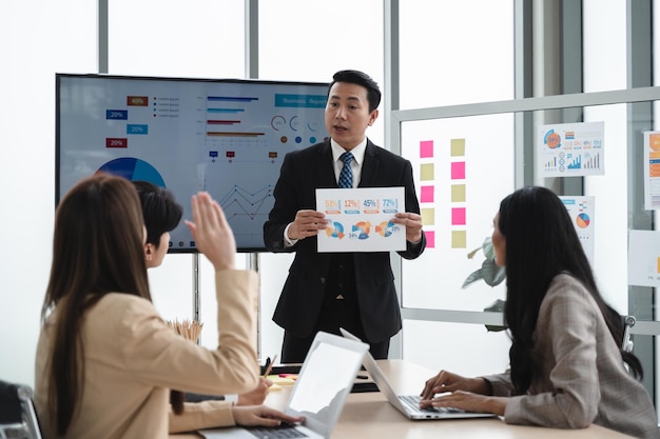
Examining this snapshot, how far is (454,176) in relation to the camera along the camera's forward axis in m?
4.48

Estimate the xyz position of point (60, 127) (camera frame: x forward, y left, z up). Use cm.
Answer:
(396, 131, 44)

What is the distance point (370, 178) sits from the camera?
10.8 feet

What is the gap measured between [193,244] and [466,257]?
1.48 m

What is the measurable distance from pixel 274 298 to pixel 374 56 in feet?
5.25

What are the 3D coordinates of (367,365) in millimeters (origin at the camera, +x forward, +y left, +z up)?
(2168, -99, -389)

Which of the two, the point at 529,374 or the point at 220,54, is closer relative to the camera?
the point at 529,374

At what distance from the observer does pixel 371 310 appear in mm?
3123

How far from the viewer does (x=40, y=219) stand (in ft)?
14.4

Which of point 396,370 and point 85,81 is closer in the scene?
point 396,370

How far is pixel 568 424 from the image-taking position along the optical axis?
1929 millimetres

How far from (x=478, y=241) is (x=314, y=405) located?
2.68m

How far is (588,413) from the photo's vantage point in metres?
1.93

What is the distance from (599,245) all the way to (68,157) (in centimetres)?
267

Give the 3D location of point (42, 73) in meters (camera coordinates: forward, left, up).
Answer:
(4.40, 1.55, 0.79)

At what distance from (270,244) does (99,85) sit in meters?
1.39

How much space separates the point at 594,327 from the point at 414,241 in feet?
3.79

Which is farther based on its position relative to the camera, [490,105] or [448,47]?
[448,47]

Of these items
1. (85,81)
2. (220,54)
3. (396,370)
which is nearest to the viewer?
(396,370)

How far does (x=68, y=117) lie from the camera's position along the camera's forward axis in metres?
3.98

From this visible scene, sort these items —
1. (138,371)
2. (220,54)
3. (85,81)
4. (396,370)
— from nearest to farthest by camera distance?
(138,371) → (396,370) → (85,81) → (220,54)

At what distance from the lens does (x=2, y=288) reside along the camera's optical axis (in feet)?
14.0

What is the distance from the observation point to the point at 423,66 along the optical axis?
16.7 feet
